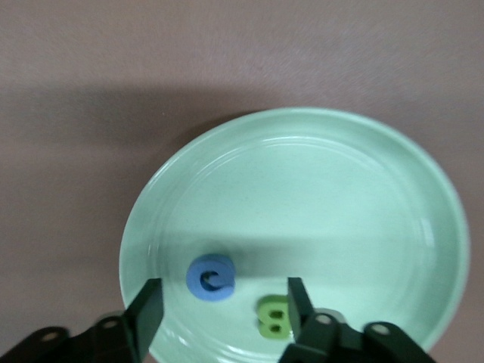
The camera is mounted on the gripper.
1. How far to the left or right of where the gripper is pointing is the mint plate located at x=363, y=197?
right: 8.3 cm
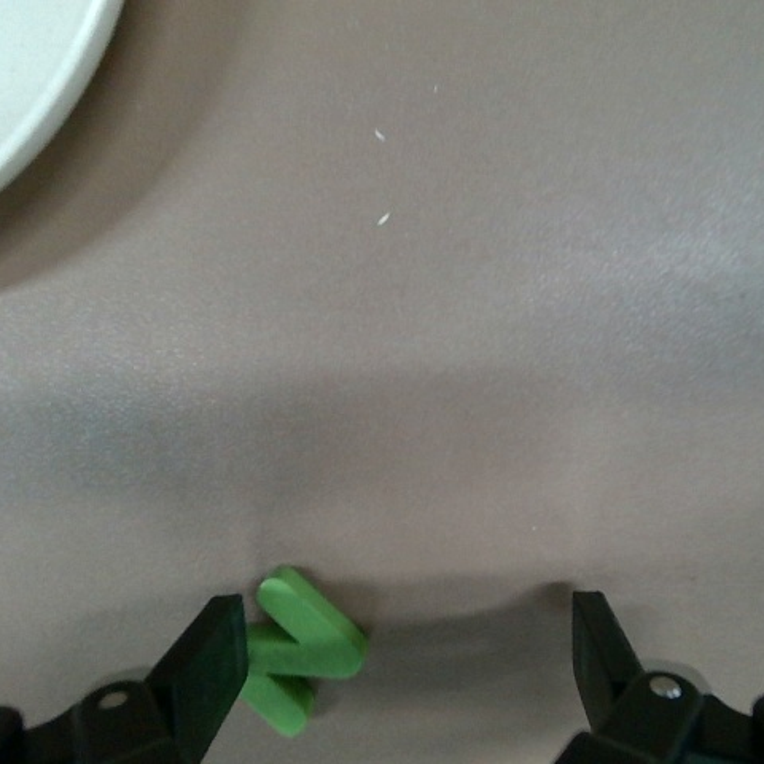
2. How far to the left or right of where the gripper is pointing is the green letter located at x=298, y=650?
left: 2.7 cm
